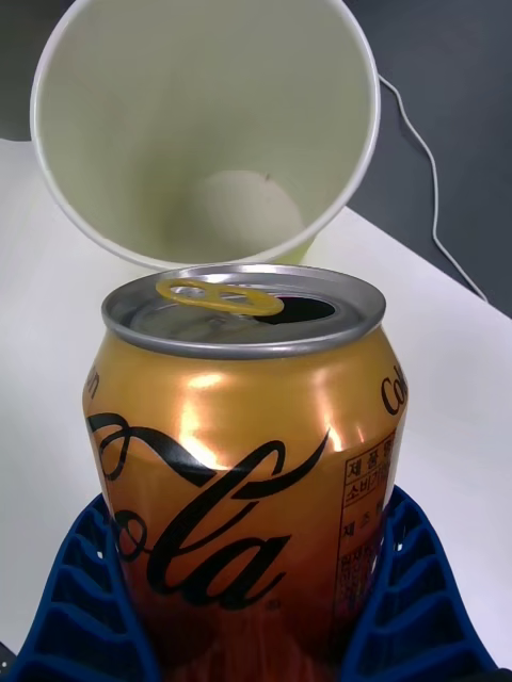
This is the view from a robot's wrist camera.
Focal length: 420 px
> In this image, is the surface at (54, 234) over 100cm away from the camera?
No
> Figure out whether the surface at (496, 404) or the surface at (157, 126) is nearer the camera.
The surface at (157, 126)
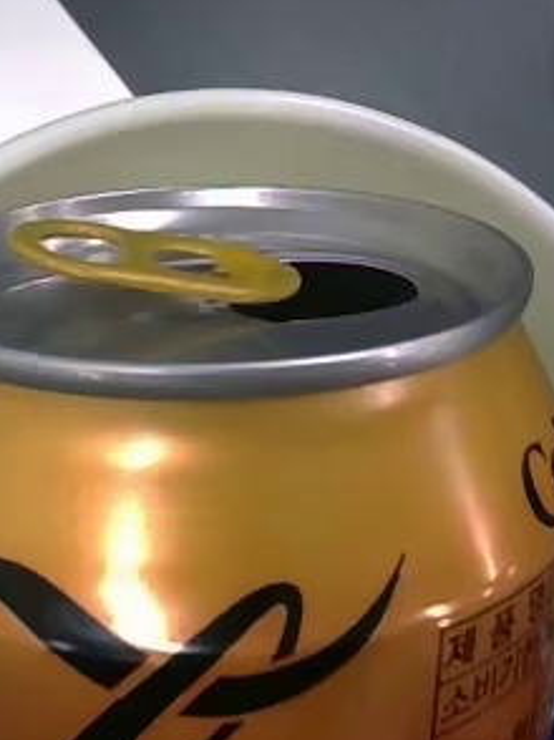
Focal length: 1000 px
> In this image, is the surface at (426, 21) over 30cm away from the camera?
Yes
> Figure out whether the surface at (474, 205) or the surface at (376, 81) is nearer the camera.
The surface at (474, 205)
